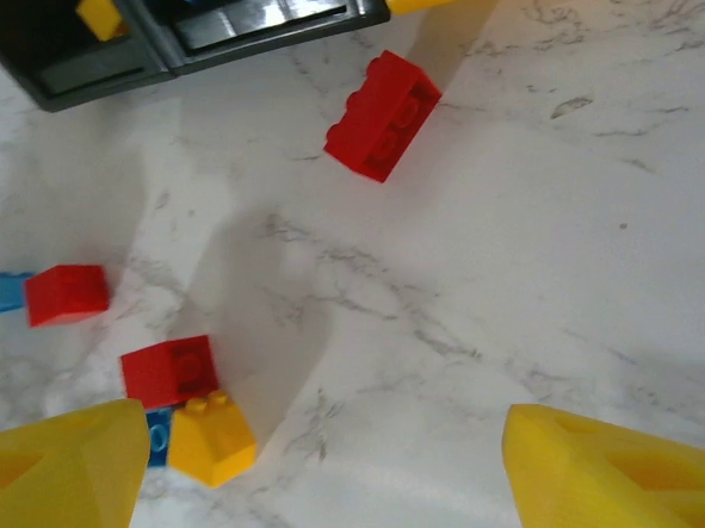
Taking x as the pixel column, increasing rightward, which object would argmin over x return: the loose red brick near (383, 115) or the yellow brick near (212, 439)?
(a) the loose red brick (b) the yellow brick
(b) the yellow brick
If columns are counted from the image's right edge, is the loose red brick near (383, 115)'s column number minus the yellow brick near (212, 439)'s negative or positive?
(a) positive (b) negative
(b) negative
